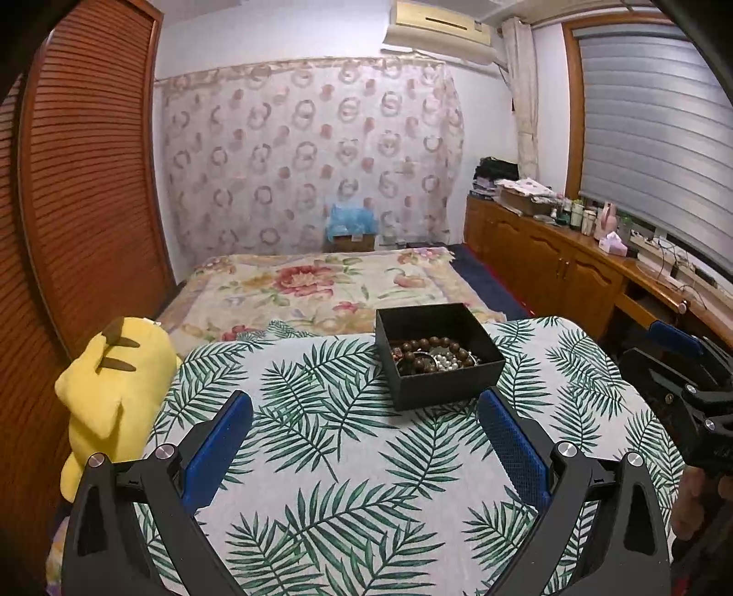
Out of the spot at pixel (303, 241) and the spot at pixel (280, 260), closest to the camera is the spot at pixel (280, 260).
The spot at pixel (333, 226) sits 2.04 metres from the camera.
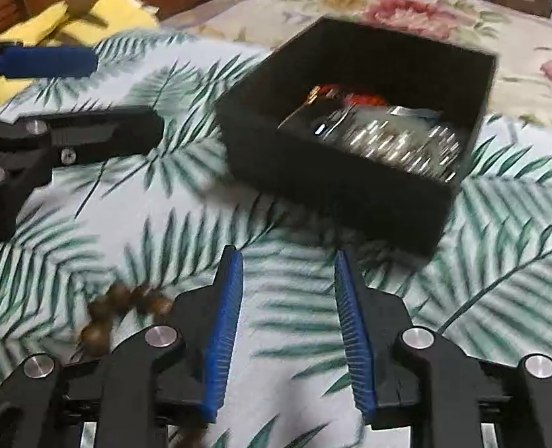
Out of the spot at pixel (143, 93) and the spot at pixel (504, 125), closest to the camera is the spot at pixel (504, 125).
The spot at pixel (407, 285) sits 0.19 metres from the camera.
